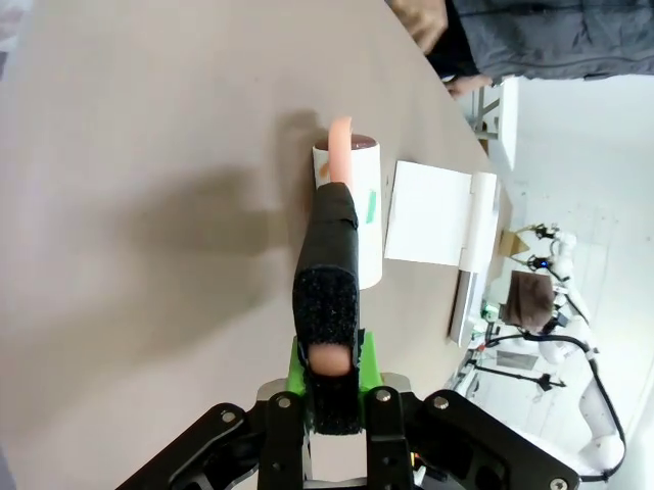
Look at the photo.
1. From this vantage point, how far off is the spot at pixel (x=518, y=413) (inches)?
Maybe 145.9 in.
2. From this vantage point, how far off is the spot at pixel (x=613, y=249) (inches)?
Maybe 130.0 in.
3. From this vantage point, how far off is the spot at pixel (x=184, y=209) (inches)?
Maybe 6.6 in.
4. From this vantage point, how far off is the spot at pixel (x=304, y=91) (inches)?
Maybe 8.8 in.
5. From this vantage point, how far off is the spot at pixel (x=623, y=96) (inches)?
Maybe 97.0 in.
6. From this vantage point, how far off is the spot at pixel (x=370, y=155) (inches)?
Maybe 9.8 in.
